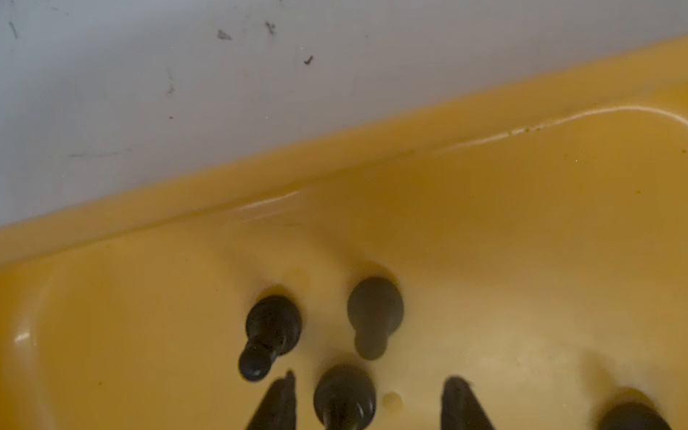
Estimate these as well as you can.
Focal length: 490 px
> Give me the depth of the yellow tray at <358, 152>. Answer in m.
approx. 0.070 m
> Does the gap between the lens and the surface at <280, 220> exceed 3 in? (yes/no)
yes
